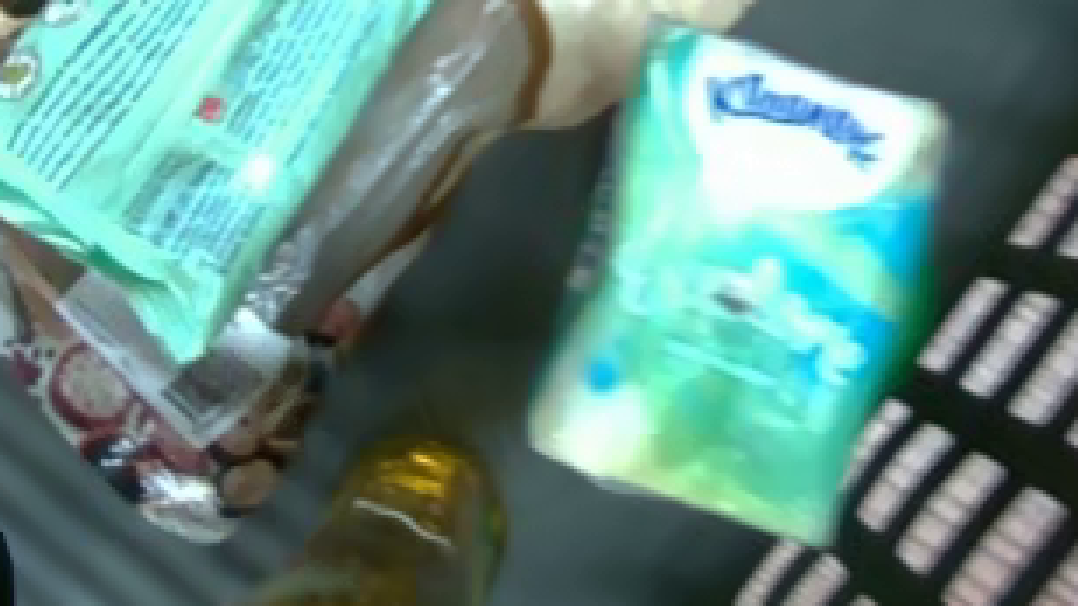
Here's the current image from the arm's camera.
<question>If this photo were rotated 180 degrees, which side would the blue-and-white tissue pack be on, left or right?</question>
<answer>left</answer>
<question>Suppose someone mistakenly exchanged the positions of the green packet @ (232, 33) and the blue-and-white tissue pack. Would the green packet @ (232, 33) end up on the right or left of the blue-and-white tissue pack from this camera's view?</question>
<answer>right</answer>
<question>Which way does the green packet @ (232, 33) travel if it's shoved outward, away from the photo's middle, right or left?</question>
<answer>left</answer>
